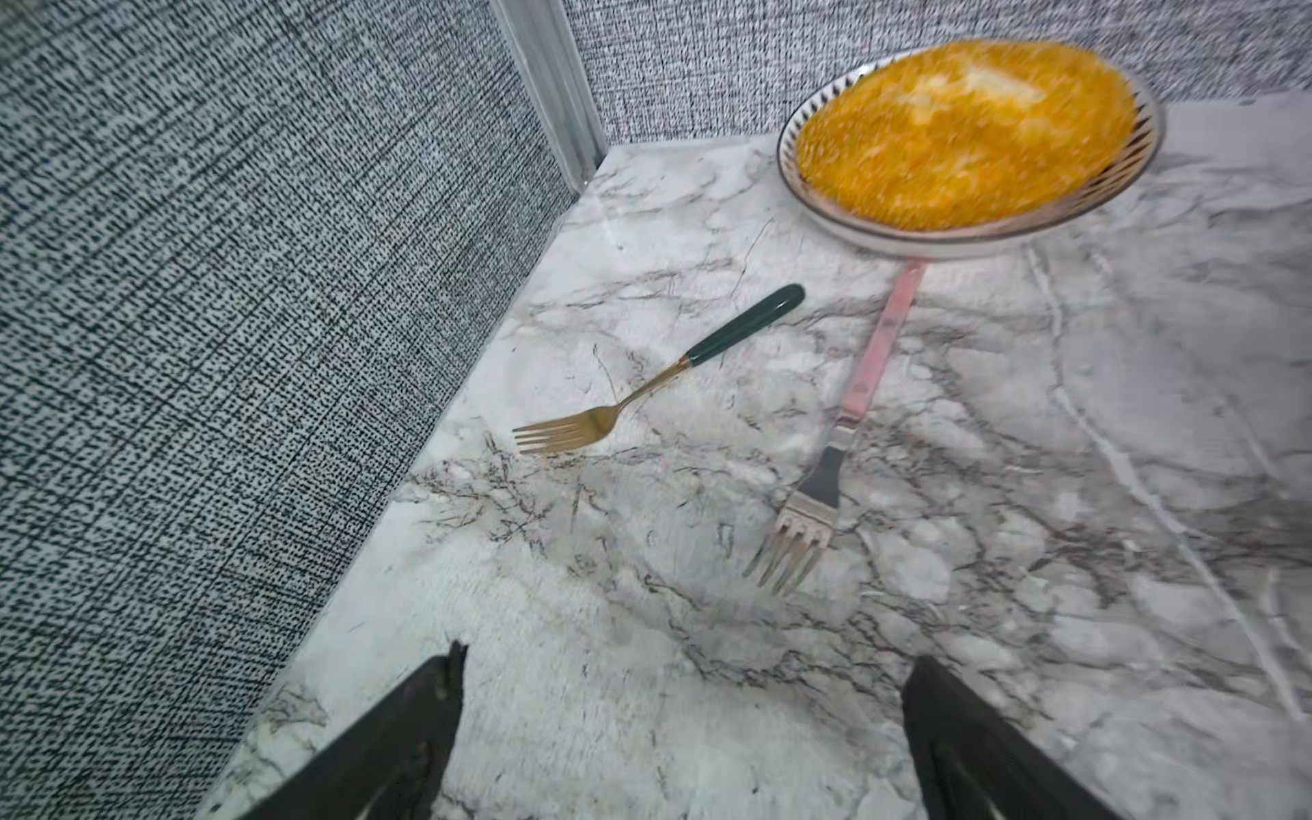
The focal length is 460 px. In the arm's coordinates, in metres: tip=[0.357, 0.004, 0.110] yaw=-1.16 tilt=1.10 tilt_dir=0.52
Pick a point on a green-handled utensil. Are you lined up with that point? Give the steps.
Green-handled utensil: at (576, 431)
Spot straight below the gripper: (726, 718)
Offset right in the image: about -0.078 m
Offset up in the image: about 0.136 m
Image right, in the arm's axes = (cos(yaw), sin(yaw)) = (cos(-1.16), sin(-1.16)) = (0.399, -0.917)
Image up, in the arm's axes = (-sin(yaw), cos(yaw)) = (0.917, 0.399)
Move = offset right * image right + offset up * image up = -0.078 * (0.399, -0.917) + 0.136 * (0.917, 0.399) = (0.094, 0.126) m
New position = tip + move = (0.357, 0.004) + (0.094, 0.126) = (0.451, 0.130) m
Length of the move = sqrt(0.094^2 + 0.126^2) = 0.157 m
Lined up (within 0.02 m)? 0.157 >= 0.02, so no
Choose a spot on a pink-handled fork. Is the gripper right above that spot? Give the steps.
Pink-handled fork: at (808, 516)
Spot straight below the gripper: (726, 718)
Offset right in the image: about 0.043 m
Offset up in the image: about 0.071 m
Image right, in the arm's axes = (cos(yaw), sin(yaw)) = (cos(-1.16), sin(-1.16)) = (0.399, -0.917)
Image up, in the arm's axes = (-sin(yaw), cos(yaw)) = (0.917, 0.399)
Move = offset right * image right + offset up * image up = 0.043 * (0.399, -0.917) + 0.071 * (0.917, 0.399) = (0.082, -0.011) m
New position = tip + move = (0.357, 0.004) + (0.082, -0.011) = (0.439, -0.007) m
Length of the move = sqrt(0.082^2 + (-0.011)^2) = 0.083 m
Lined up (within 0.02 m)? 0.083 >= 0.02, so no
